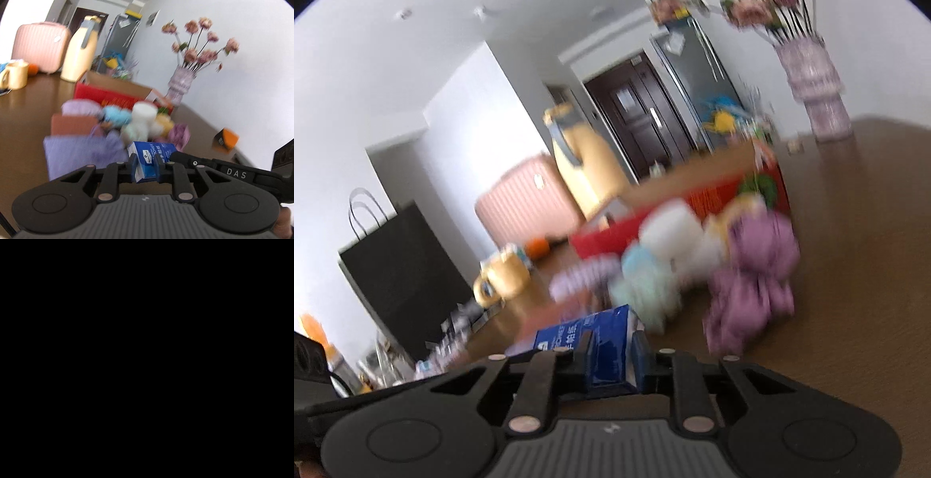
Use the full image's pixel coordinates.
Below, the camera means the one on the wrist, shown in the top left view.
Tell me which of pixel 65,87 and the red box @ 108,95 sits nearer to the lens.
the red box @ 108,95
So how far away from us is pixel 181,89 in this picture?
790 mm
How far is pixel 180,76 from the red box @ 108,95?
532 mm
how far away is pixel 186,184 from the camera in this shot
68 mm
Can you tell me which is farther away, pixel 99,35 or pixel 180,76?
pixel 99,35
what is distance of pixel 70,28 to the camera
3248 mm
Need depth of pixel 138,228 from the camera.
39 mm
